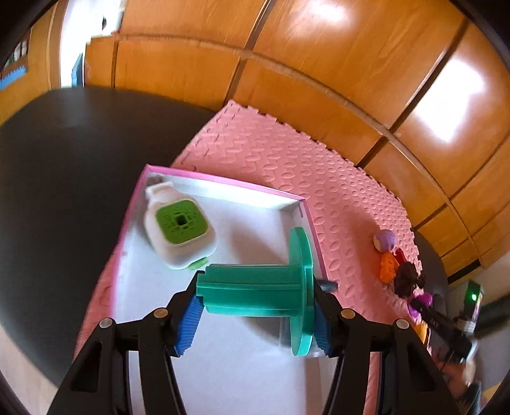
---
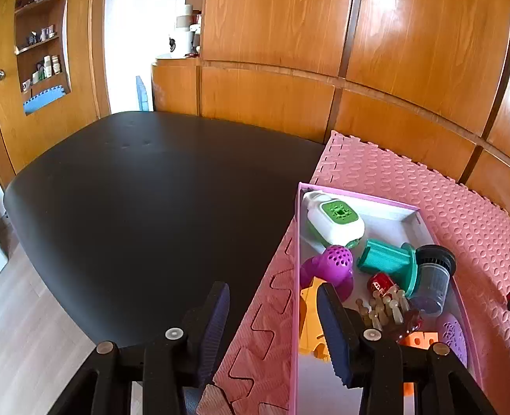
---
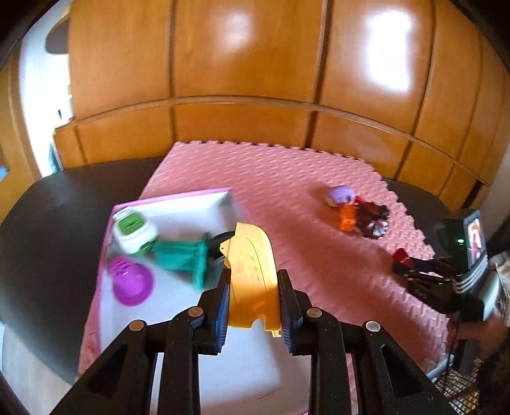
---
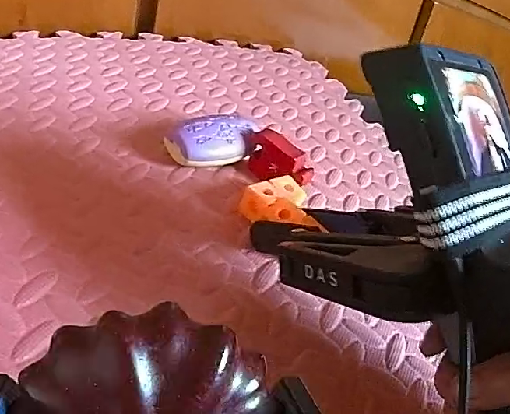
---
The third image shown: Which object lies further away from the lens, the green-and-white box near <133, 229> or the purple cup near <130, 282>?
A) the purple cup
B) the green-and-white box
B

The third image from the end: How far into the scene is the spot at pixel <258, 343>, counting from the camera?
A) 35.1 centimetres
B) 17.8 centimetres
B

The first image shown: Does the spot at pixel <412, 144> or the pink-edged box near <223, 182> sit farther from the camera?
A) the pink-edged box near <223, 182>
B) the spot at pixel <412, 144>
B

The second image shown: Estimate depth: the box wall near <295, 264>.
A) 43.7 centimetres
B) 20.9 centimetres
B

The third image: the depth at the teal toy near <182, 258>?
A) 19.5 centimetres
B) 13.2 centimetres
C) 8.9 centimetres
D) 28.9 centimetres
A

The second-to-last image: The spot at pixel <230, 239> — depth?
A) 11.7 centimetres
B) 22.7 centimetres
A

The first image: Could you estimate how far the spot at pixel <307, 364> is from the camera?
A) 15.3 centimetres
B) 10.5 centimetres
A

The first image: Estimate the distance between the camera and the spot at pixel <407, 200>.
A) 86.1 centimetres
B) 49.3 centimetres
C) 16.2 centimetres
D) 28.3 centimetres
B

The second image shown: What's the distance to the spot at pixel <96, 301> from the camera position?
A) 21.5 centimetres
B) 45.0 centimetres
A

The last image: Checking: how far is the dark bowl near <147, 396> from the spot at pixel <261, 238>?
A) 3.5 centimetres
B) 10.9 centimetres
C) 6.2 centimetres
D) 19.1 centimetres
D

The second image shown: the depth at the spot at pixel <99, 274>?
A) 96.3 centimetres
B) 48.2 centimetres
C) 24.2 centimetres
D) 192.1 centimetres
C

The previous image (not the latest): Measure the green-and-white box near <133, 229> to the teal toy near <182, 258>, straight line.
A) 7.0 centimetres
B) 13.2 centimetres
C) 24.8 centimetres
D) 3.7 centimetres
A

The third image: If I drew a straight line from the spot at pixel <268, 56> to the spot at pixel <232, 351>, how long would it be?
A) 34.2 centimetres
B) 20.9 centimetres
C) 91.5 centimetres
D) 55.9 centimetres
D

